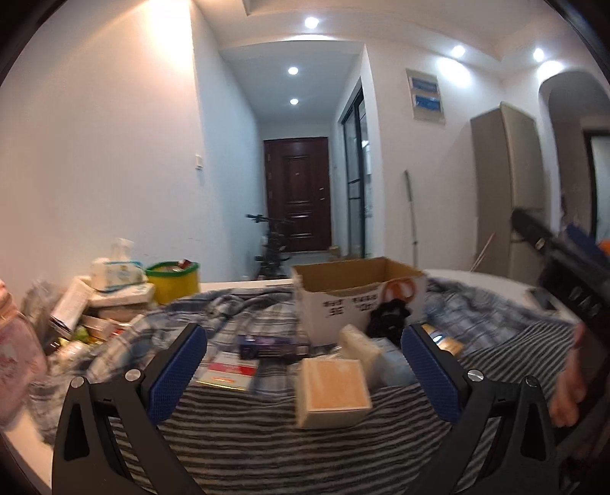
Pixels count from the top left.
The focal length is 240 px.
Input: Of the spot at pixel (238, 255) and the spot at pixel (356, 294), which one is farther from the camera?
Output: The spot at pixel (238, 255).
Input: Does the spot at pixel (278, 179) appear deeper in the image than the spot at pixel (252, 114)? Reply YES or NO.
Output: YES.
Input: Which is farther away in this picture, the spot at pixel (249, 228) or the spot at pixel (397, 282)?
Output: The spot at pixel (249, 228).
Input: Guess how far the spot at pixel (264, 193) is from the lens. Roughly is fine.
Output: About 4.1 m.
